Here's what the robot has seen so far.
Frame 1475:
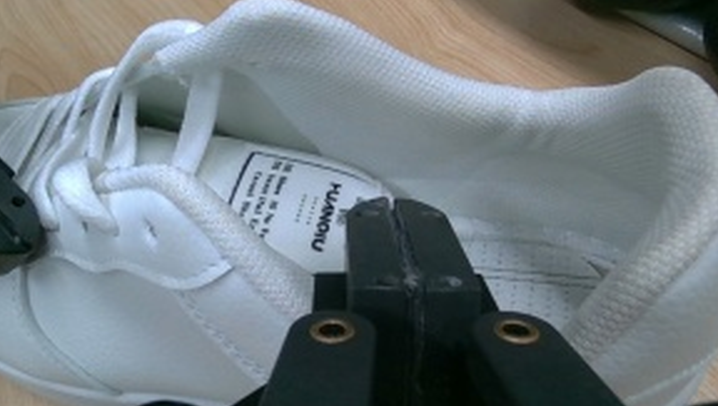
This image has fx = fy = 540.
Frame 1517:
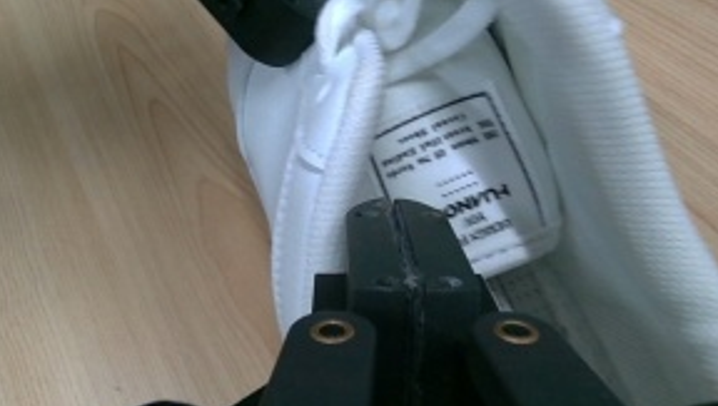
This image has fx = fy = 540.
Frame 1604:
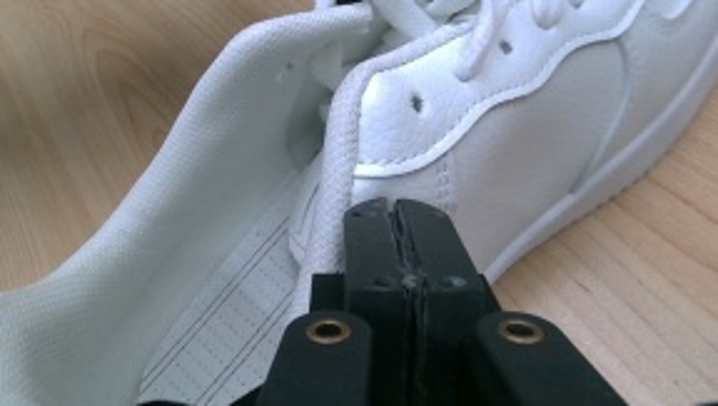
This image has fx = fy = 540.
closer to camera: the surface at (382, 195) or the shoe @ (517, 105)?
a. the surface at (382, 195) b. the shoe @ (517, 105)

a

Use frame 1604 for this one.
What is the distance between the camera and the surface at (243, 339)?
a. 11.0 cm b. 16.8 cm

b

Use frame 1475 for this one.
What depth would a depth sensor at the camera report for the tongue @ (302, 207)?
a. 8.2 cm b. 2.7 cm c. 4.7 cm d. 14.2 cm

d

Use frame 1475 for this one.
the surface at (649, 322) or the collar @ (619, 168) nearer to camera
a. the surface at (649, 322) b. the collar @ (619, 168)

a

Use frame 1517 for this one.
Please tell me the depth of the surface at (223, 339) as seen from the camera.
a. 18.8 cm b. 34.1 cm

a

